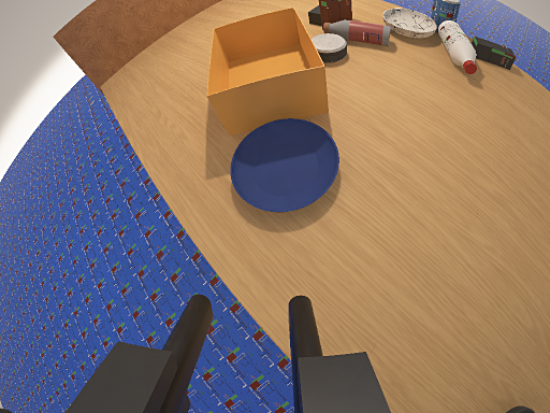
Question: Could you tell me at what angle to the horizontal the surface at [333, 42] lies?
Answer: 0 degrees

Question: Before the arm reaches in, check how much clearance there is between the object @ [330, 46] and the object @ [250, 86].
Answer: 0.9 centimeters

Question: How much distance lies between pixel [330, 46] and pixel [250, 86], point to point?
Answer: 24.3 centimeters

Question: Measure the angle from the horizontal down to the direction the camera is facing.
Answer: 64 degrees

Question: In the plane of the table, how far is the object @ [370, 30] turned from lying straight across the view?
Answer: 23 degrees

